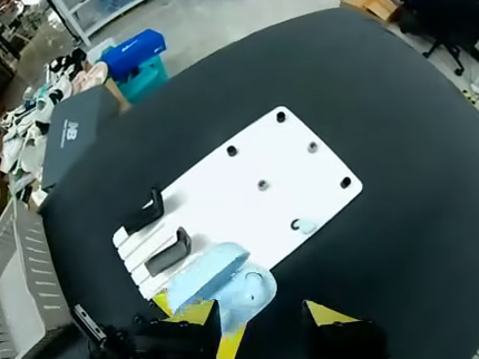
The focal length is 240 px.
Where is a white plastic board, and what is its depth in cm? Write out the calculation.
Location: (220, 201)
Edges: (194, 166), (274, 266)
Span in the image = √((274 − 194)² + (266 − 166)²) = 128 px
Real span ≈ 15.6 cm
Distance = focal length × real span / span in the image = 240 × 15.6 / 128 = 29.2 cm
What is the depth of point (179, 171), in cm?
29.7
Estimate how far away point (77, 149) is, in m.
0.473
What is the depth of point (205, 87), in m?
0.328
